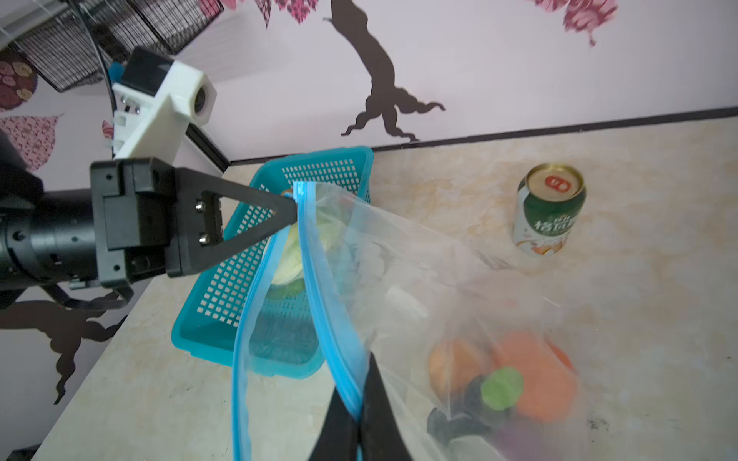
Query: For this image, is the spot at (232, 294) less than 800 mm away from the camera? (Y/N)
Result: Y
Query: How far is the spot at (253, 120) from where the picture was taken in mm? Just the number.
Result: 702
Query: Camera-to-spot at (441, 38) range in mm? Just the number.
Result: 451
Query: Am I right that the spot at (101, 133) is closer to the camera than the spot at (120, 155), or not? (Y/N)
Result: N
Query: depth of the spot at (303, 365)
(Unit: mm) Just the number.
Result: 282
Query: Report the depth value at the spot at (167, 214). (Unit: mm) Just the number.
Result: 166
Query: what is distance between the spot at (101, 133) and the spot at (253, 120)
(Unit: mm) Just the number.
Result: 337
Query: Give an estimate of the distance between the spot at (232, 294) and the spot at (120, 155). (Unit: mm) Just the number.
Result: 352
